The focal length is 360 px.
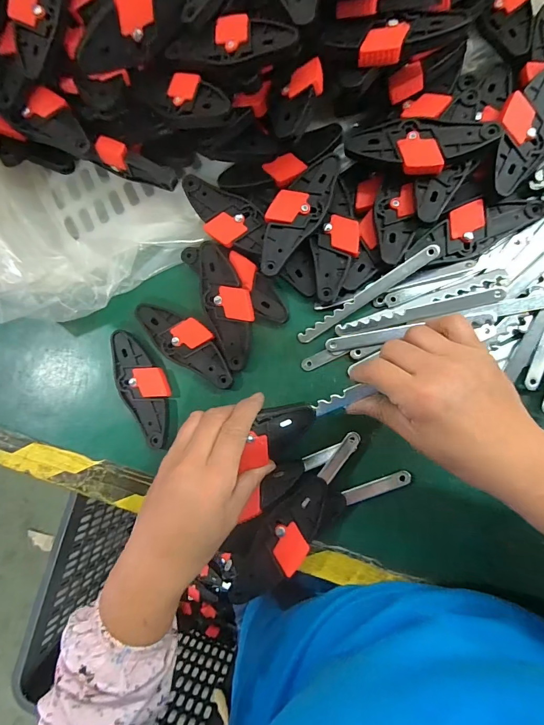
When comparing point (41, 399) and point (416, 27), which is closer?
point (416, 27)

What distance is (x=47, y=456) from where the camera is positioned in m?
0.385

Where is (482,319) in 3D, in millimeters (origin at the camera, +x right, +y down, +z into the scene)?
(188, -38, 324)

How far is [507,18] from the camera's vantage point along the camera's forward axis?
1.081 feet

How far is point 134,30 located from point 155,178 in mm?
114

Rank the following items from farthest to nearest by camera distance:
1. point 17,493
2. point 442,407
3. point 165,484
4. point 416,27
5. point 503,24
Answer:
point 17,493 → point 503,24 → point 416,27 → point 165,484 → point 442,407

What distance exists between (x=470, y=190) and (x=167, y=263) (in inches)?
12.08

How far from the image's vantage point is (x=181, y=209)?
37.6 cm

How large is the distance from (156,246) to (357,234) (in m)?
0.205

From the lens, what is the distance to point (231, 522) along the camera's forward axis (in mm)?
276

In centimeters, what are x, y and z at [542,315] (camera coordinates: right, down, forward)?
(23.8, -4.2, 31.9)

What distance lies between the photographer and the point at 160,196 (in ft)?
1.251

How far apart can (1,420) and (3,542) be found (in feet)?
3.480

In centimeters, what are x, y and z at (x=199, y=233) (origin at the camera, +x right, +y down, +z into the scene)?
(-7.4, -13.2, 37.2)

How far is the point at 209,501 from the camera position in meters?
0.250

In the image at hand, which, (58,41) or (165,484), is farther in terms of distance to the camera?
(58,41)

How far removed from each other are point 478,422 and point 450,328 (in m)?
0.077

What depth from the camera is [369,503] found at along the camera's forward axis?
335 millimetres

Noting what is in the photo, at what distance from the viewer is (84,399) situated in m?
0.392

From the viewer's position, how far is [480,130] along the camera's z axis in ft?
1.012

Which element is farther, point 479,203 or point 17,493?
point 17,493

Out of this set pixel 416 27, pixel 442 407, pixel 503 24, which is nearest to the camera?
pixel 442 407

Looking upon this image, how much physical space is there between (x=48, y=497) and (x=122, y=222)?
3.740 ft
